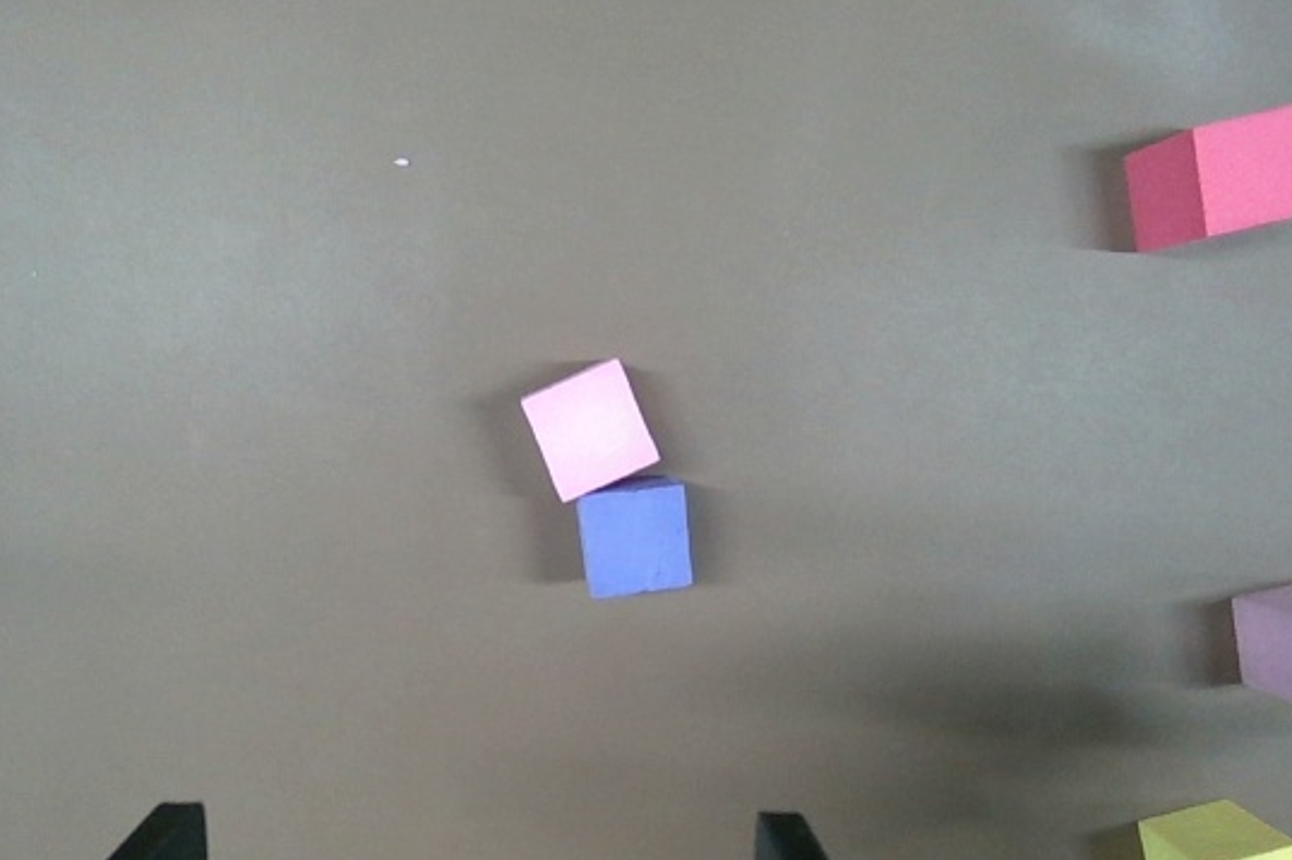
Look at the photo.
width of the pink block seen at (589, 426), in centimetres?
5.7 centimetres

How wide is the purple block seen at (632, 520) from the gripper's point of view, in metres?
0.061 metres

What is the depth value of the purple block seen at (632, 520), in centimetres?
52.7 centimetres

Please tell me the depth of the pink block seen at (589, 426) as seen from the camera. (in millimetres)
519 millimetres

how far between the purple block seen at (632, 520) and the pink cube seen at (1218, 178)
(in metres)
0.370 metres

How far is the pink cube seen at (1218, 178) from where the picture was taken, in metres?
0.504 metres

